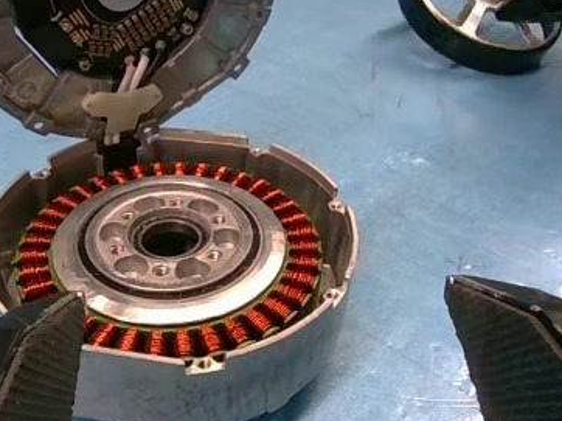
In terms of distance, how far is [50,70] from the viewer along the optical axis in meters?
0.154

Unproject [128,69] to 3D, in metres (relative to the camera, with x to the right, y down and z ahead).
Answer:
(-0.042, -0.039, 0.166)

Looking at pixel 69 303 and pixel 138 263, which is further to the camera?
pixel 138 263

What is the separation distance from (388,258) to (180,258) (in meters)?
0.076

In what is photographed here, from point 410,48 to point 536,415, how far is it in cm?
26.4

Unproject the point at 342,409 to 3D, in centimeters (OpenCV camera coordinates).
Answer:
(1.5, 4.8, 14.9)

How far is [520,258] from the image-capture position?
0.200 m

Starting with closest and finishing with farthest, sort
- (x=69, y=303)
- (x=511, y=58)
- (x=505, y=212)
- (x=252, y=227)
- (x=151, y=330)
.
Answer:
(x=69, y=303) → (x=151, y=330) → (x=252, y=227) → (x=505, y=212) → (x=511, y=58)

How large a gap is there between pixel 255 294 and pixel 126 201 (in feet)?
0.152

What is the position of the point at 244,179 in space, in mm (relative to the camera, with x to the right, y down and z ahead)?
(-10, -8, 174)

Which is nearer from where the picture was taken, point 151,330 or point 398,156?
point 151,330

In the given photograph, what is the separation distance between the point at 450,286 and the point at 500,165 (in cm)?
14.4

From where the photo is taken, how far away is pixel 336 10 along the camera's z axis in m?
0.357

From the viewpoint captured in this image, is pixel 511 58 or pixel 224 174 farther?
pixel 511 58

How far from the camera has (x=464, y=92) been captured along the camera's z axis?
287 millimetres

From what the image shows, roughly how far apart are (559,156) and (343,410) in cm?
15.4

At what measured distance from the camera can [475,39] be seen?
300 millimetres

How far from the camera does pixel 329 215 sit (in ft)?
0.529

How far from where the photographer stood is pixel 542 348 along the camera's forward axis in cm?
8.0

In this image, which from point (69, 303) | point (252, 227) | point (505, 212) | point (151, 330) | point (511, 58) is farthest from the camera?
point (511, 58)

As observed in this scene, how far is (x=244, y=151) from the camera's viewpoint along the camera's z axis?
17.9 centimetres

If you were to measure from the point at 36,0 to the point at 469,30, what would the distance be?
8.76 inches

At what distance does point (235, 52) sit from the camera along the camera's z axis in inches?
7.04
